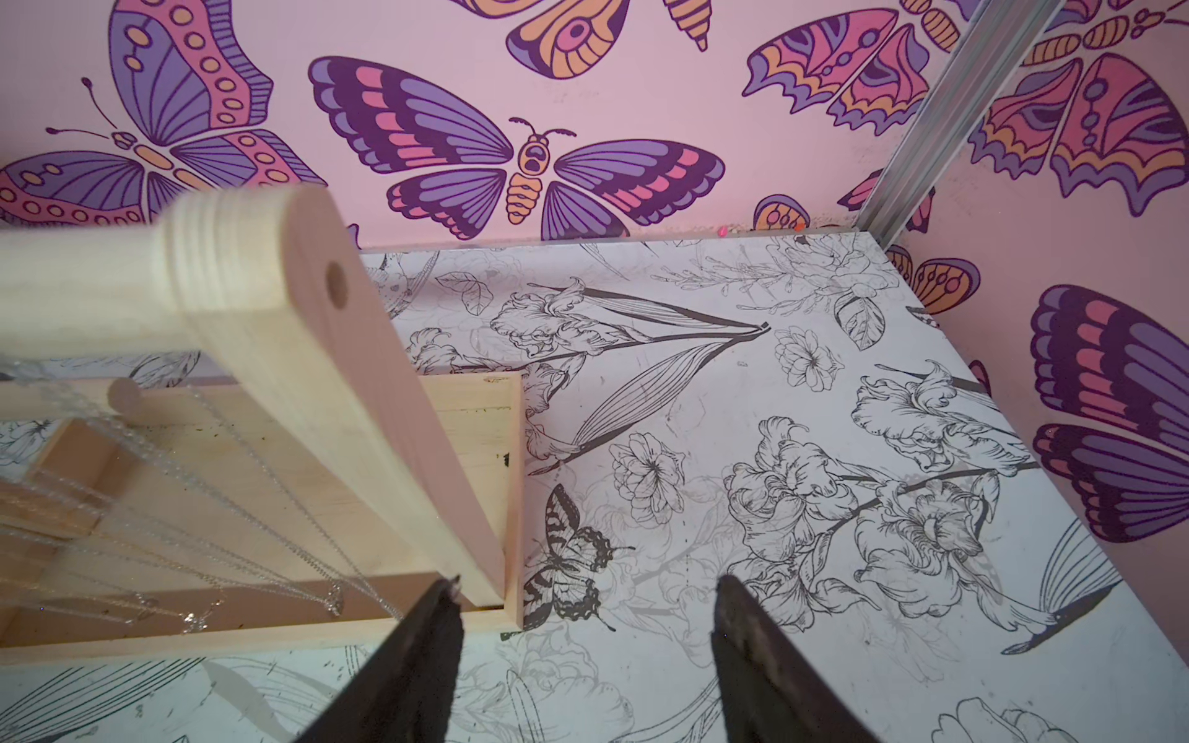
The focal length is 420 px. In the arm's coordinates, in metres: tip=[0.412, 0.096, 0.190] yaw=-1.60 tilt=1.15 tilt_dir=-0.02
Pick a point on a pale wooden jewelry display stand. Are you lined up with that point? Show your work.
Pale wooden jewelry display stand: pixel (394, 450)
Going straight down, the gripper lands at: (586, 678)
Error right in the picture ≈ -0.040 m
Error up in the picture ≈ 0.020 m
Picture right, in the arm's axes = (cos(yaw), sin(yaw)) = (cos(-1.60), sin(-1.60)) = (-0.029, -1.000)
Picture up, in the arm's axes = (-sin(yaw), cos(yaw)) = (1.000, -0.029)
Move = error right · picture right + error up · picture up = -0.040 · (-0.029, -1.000) + 0.020 · (1.000, -0.029) = (0.021, 0.039) m
Target = tip + move = (0.412, 0.096) + (0.021, 0.039) = (0.433, 0.135) m
Length of the move = √(0.021² + 0.039²) = 0.044 m
Lined up (within 0.02 m)? 0.044 ≥ 0.02, so no
